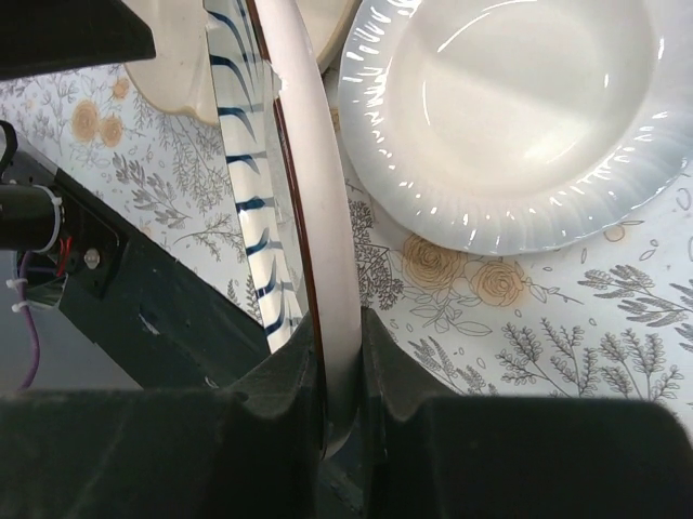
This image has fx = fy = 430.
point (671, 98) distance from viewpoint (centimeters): 18.3
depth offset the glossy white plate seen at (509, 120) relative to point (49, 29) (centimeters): 8.6
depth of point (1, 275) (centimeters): 47.3
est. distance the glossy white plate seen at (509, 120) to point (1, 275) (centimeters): 54.2
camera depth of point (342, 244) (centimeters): 9.4
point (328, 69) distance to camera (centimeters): 28.6
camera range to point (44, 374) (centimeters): 44.3
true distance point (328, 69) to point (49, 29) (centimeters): 17.4
